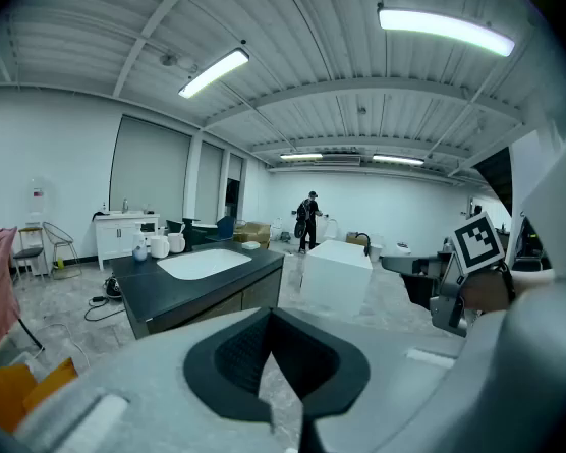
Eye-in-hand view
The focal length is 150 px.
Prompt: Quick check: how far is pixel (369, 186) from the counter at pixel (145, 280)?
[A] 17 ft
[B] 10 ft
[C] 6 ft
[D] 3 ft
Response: [A]

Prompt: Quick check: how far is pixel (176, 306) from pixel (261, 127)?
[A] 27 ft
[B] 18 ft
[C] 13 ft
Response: [C]

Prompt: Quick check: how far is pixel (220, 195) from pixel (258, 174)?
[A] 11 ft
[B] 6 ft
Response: [B]

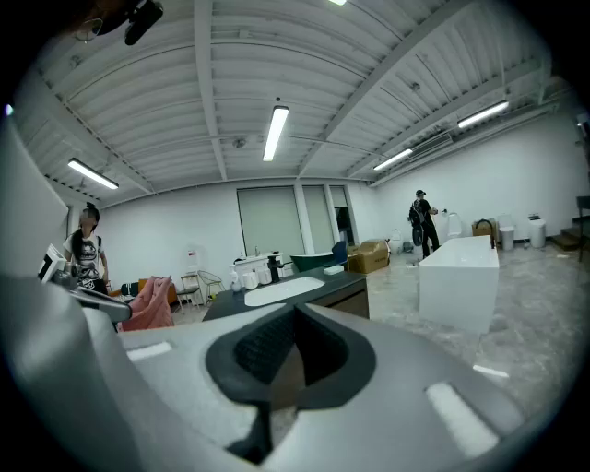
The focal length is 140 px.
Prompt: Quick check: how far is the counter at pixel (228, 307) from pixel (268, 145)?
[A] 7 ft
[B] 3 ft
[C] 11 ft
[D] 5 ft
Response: [A]

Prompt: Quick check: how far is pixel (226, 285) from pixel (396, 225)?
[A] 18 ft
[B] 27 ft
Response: [A]

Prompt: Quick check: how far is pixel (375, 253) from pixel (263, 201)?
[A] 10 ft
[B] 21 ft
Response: [A]

